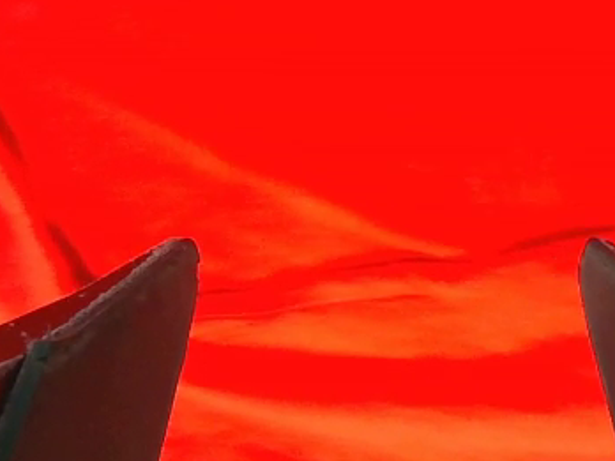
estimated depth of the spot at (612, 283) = 126 mm
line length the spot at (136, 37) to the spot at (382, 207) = 100 mm
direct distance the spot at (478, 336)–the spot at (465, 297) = 16 mm
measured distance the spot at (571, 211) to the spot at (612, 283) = 93 mm
